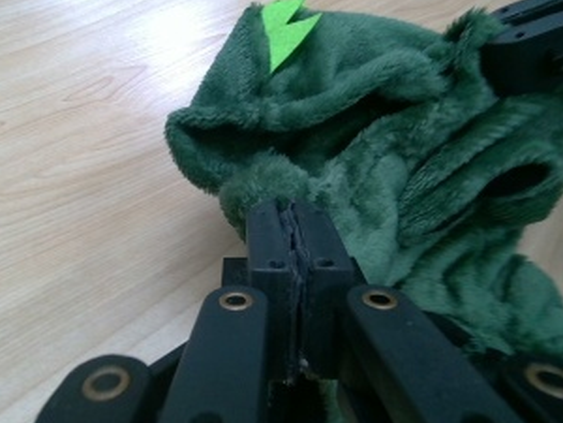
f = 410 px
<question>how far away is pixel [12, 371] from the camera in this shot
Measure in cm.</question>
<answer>15.8 cm.</answer>
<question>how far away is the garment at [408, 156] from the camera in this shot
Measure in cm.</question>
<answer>15.7 cm.</answer>
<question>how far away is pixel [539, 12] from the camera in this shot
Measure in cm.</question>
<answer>15.5 cm.</answer>
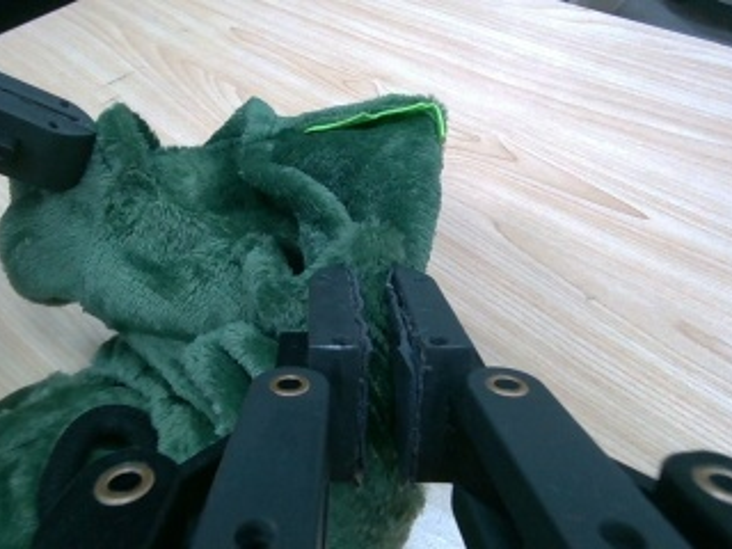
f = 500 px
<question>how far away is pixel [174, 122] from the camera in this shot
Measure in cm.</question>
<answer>31.5 cm.</answer>
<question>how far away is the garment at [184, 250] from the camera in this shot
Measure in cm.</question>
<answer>14.2 cm.</answer>
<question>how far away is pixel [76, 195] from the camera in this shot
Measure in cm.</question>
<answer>15.2 cm.</answer>
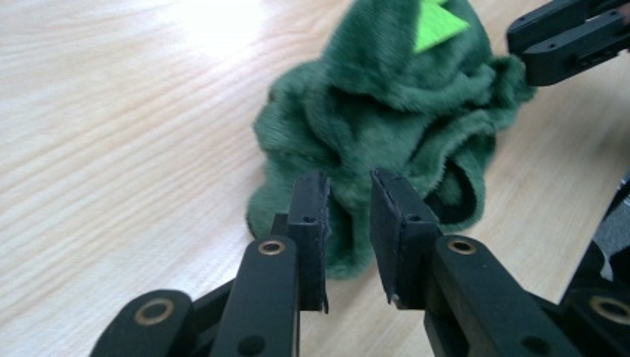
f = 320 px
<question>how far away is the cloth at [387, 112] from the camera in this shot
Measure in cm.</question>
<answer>15.0 cm.</answer>
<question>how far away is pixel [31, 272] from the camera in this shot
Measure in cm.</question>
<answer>15.2 cm.</answer>
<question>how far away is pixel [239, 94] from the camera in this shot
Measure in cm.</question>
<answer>22.3 cm.</answer>
